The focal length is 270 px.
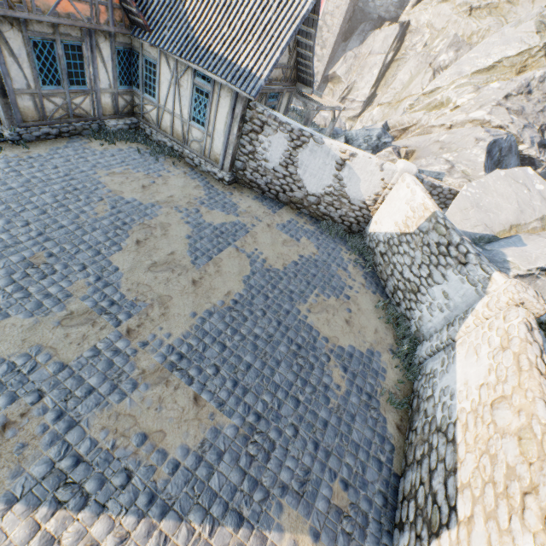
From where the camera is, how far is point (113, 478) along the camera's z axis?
416 centimetres

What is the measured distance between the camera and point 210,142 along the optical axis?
416 inches

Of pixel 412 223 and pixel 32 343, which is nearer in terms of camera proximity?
pixel 32 343

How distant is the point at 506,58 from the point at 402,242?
895 inches

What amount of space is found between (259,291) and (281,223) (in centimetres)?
377

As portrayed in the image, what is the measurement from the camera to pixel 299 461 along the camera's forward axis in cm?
512

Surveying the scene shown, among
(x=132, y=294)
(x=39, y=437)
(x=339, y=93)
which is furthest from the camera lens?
(x=339, y=93)

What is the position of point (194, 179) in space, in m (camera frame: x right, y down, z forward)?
(-3.08, -3.64, 10.64)

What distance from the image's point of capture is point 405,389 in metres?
7.00

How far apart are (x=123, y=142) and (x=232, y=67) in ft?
17.4

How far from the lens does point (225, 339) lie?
635 cm

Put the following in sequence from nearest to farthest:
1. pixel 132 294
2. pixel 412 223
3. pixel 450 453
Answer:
pixel 450 453
pixel 132 294
pixel 412 223

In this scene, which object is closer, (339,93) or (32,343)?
(32,343)

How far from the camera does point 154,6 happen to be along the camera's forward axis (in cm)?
930

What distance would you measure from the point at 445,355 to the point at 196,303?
245 inches

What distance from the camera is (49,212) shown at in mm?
7262

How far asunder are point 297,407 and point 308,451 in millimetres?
813

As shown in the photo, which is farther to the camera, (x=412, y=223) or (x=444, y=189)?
(x=444, y=189)

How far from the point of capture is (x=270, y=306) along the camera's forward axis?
746 cm

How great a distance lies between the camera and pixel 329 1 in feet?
105

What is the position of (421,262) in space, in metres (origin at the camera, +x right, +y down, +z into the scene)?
(4.55, -0.33, 8.34)

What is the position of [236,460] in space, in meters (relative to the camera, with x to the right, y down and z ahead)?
(-0.64, 3.30, 4.81)

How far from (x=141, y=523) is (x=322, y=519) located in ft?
9.47
